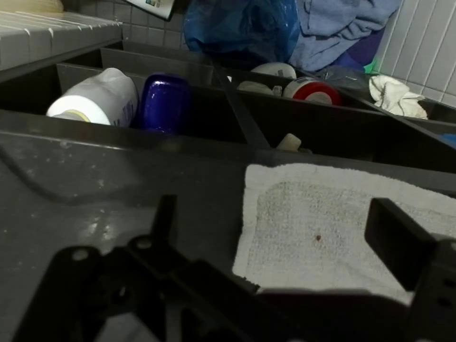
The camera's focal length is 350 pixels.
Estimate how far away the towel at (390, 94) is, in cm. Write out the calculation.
True span: about 13.2 cm
Edges: (369, 83), (425, 112)
Apparent span = sqrt((425 - 369)^2 + (112 - 83)^2) = 63 px
Depth = focal length * true span / apparent span = 350 * 13.2 / 63 = 73.3 cm
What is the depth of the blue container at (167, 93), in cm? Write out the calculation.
True span: about 7.0 cm
Edges: (141, 97), (188, 110)
Apparent span = sqrt((188 - 141)^2 + (110 - 97)^2) = 49 px
Depth = focal length * true span / apparent span = 350 * 7.0 / 49 = 50.0 cm
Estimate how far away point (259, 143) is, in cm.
30.3
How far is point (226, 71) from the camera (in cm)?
76.5
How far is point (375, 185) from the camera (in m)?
0.241
